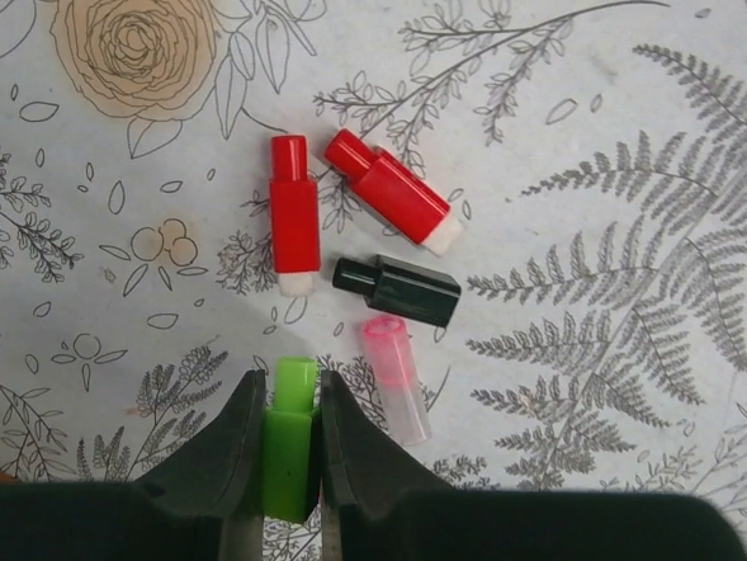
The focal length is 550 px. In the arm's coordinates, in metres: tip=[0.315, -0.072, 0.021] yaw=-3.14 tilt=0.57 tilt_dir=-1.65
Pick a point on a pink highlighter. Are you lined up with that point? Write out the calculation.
Pink highlighter: at (384, 333)
Where the gripper would land: (295, 378)
Gap right in the picture ≈ 0.025 m
Gap up in the picture ≈ 0.010 m
Picture right, in the arm's axes = (cos(yaw), sin(yaw)) = (cos(-3.14), sin(-3.14)) = (-1.000, -0.002)
Picture up, in the arm's axes = (-sin(yaw), cos(yaw)) = (0.002, -1.000)
Move = gap right * picture right + gap up * picture up = 0.025 * (-1.000, -0.002) + 0.010 * (0.002, -1.000) = (-0.025, -0.010) m
Target = tip + move = (0.315, -0.072) + (-0.025, -0.010) = (0.290, -0.082) m
Length of the move = sqrt((-0.025)^2 + (-0.010)^2) = 0.027 m
Lined up (within 0.02 m)? 0.027 >= 0.02, so no
